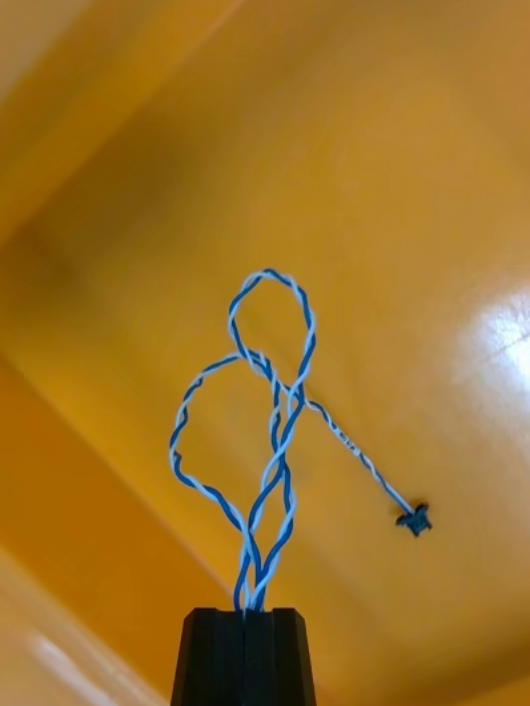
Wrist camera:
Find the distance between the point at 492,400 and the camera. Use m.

about 0.21 meters

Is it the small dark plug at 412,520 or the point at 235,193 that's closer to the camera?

the point at 235,193

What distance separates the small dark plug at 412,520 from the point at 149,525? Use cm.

about 12 centimeters

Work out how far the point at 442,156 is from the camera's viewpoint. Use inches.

about 7 inches

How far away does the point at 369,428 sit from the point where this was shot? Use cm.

about 21 centimeters

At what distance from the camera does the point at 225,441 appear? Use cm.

about 22 centimeters

